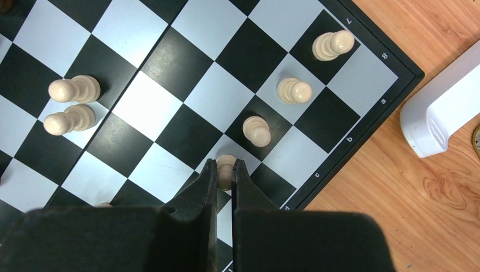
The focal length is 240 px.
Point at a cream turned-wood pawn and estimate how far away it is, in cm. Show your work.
Position in the image: (78, 89)
Edge pixels: (48, 89), (100, 89)
Size in pixels = 100 − 48 = 52 px
Real size ≈ 2.6 cm
Depth = focal length × real size ÷ size in pixels = 240 × 2.6 ÷ 52 = 12.0 cm
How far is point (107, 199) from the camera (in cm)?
16.3
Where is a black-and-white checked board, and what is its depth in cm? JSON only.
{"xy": [189, 60], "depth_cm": 14.5}
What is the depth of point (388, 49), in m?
0.148
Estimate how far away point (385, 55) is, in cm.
14.8
